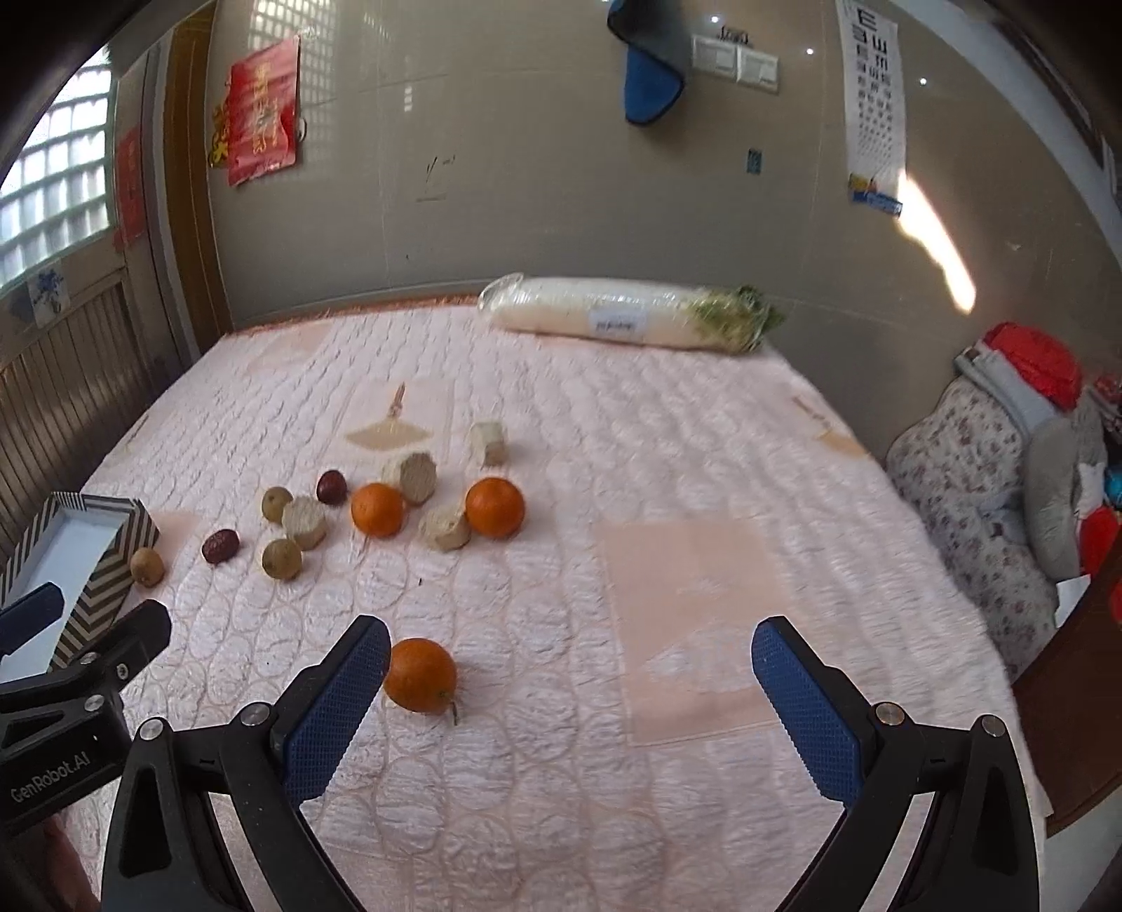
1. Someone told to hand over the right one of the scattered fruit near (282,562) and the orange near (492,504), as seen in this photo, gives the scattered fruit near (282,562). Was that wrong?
Yes.
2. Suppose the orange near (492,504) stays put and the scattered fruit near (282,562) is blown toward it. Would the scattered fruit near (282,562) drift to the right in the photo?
Yes.
